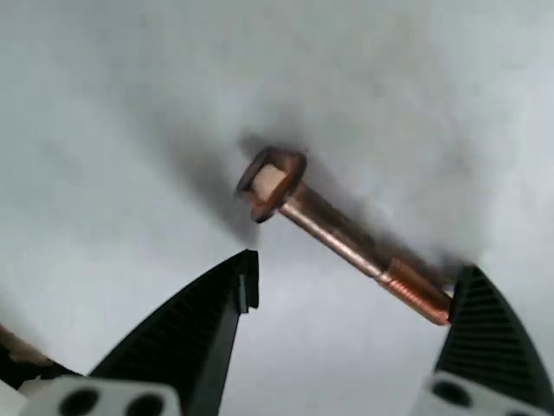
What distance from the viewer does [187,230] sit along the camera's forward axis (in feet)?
0.447

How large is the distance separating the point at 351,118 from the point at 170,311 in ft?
0.228

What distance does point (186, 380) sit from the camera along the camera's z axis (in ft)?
0.266

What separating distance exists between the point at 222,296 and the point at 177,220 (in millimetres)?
37

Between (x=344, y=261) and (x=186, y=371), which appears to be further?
(x=344, y=261)

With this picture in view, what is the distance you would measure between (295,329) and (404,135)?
0.284 ft

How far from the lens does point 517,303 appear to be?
124mm

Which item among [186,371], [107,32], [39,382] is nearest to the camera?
[186,371]

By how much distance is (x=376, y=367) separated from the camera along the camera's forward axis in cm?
15.4

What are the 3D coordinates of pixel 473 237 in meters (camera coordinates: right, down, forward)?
(0.057, 0.008, 0.114)

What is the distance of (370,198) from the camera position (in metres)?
0.115

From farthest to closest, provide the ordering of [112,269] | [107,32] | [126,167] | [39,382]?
[39,382] > [112,269] > [126,167] > [107,32]

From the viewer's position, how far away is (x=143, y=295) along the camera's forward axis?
15.9cm

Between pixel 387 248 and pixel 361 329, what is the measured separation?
0.127 ft

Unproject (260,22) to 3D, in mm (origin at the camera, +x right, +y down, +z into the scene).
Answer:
(-4, -45, 96)

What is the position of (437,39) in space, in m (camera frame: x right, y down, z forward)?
(0.037, -0.039, 0.090)

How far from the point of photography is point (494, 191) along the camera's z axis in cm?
10.6

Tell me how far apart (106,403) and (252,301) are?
0.058 meters

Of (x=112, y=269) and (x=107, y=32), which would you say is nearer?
(x=107, y=32)

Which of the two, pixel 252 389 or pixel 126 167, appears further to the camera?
pixel 252 389

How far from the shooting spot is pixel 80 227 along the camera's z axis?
14.6 centimetres

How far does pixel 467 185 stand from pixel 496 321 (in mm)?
36

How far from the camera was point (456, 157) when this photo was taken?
103 millimetres
